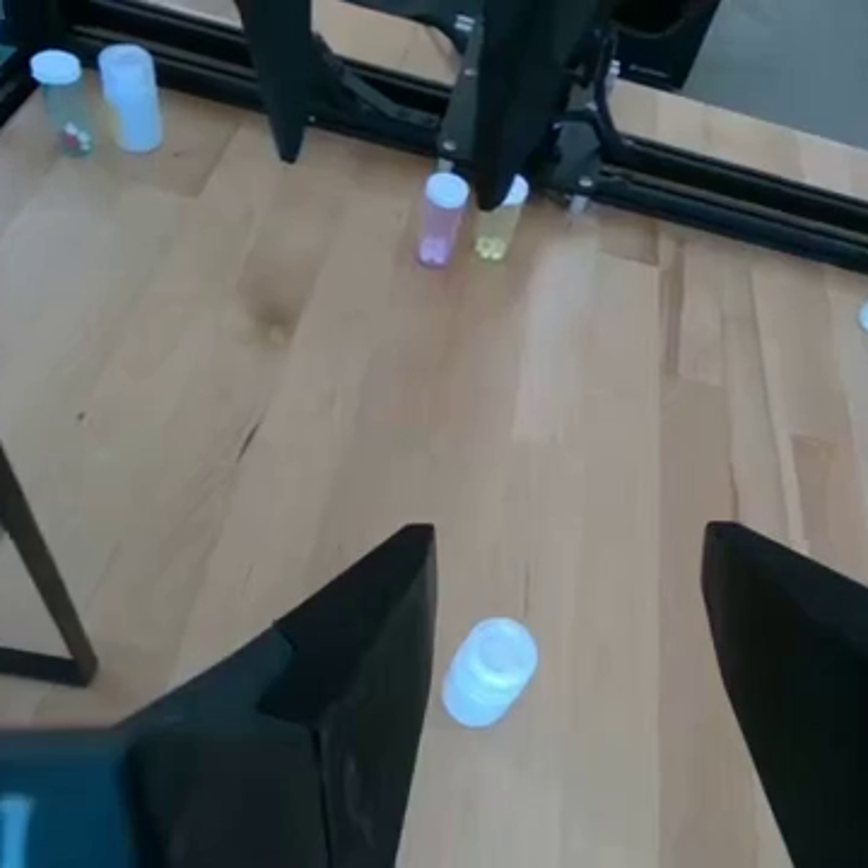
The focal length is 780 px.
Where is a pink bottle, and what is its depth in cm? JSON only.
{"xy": [444, 184], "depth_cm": 50.1}
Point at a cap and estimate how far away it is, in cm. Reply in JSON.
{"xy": [54, 63], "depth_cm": 48.5}
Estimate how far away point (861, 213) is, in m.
0.673
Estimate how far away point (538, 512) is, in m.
0.447
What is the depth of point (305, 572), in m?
0.394
